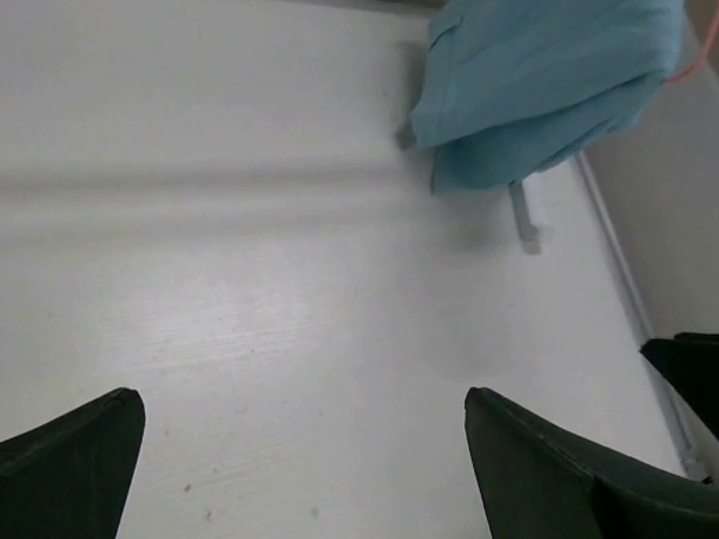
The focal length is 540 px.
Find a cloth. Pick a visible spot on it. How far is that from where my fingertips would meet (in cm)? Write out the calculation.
Where the fingertips would meet: pixel (302, 398), depth ≈ 14.9 cm
Cloth: pixel (530, 79), depth ≈ 46.8 cm
Ahead = object depth - fingertip depth = 46.8 - 14.9 = 31.9 cm
Right of the fingertips ≈ 18.6 cm
Down from the fingertips ≈ -24.3 cm
Straight-line distance = √(ahead² + right² + down²) = √(31.9² + 18.6² + (-24.3)²) = 44.2 cm
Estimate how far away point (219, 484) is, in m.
0.43
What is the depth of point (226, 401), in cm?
45.2
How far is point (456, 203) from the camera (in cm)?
61.6
